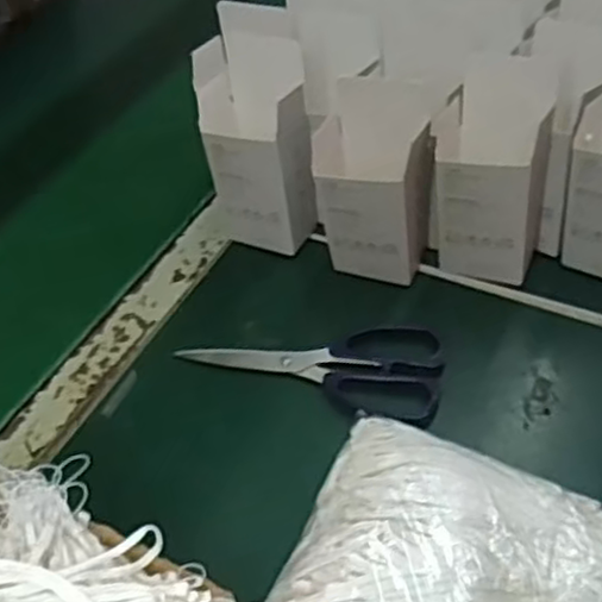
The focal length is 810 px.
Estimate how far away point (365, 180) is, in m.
0.542
